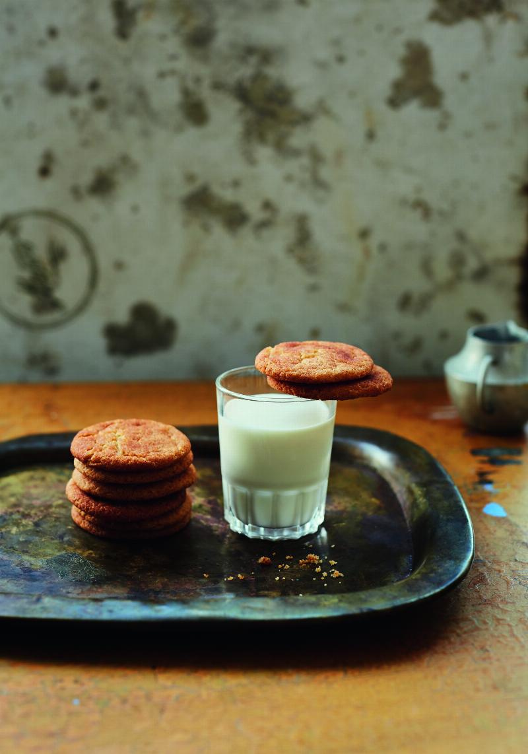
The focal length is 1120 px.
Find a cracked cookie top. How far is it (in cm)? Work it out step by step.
Pixel: (131, 445)
Edge pixels: (71, 445), (189, 445)
Size in the image = 189 - 71 = 118 px
Physical size ≈ 7.6 cm
Distance from the camera = focal length * physical size / size in the image = 1120 * 7.6 / 118 = 72.1 cm
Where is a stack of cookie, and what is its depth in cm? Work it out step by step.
Pixel: (323, 370)
Edge pixels: (255, 361), (392, 381)
Size in the image = sqrt((392 - 255)^2 + (381 - 361)^2) = 138 px
Physical size ≈ 8.6 cm
Distance from the camera = focal length * physical size / size in the image = 1120 * 8.6 / 138 = 69.8 cm
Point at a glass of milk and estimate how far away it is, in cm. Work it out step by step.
Pixel: (272, 457)
Edge pixels: (252, 366), (287, 538)
Size in the image = sqrt((287 - 252)^2 + (538 - 366)^2) = 176 px
Physical size ≈ 11.5 cm
Distance from the camera = focal length * physical size / size in the image = 1120 * 11.5 / 176 = 73.2 cm
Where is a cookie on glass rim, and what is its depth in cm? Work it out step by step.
Pixel: (338, 388)
Edge pixels: (270, 387), (391, 383)
Size in the image = sqrt((391 - 270)^2 + (387 - 383)^2) = 121 px
Physical size ≈ 7.4 cm
Distance from the camera = focal length * physical size / size in the image = 1120 * 7.4 / 121 = 68.5 cm
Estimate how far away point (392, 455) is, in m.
0.826
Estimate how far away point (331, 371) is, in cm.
68.7
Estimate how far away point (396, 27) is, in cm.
100.0
